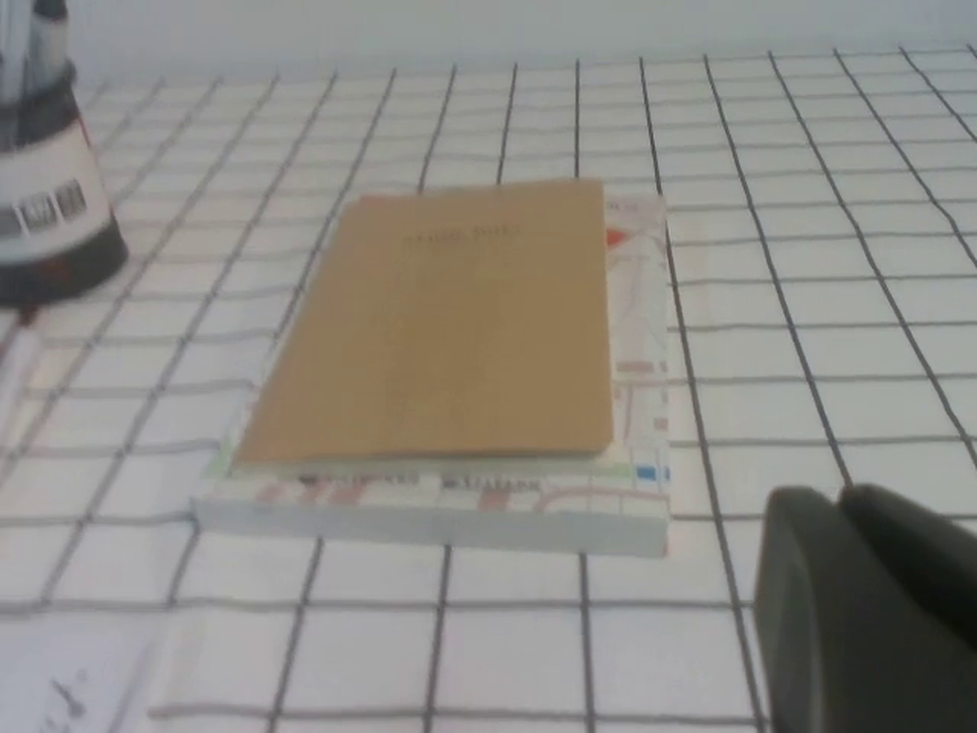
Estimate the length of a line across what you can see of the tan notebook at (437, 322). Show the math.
True size ≈ 14.0 cm
Edges: (292, 329), (606, 315)
Apparent size = √((606 - 292)² + (329 - 315)²) = 314 px
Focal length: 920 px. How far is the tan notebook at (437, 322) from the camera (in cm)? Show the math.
Depth = focal length · true size / apparent size = 920 · 14.0 / 314 = 41.0 cm
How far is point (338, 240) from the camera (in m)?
0.48
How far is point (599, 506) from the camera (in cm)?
31.8
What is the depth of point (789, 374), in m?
0.40
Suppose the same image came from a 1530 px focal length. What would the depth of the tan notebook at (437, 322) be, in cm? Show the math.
Depth = focal length · true size / apparent size = 1530 · 14.0 / 314 = 68.2 cm
